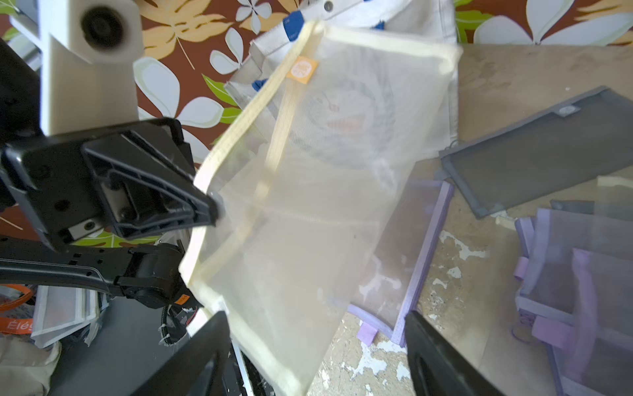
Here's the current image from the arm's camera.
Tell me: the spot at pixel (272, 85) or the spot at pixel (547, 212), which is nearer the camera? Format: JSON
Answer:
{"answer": "spot at pixel (272, 85)"}
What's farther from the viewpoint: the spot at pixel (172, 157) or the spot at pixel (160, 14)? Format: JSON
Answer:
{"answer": "spot at pixel (160, 14)"}
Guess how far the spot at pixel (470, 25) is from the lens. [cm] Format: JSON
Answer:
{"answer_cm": 48.9}
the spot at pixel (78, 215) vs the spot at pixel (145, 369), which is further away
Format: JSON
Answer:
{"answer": "spot at pixel (145, 369)"}
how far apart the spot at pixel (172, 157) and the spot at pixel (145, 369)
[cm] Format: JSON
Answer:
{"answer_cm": 50.1}
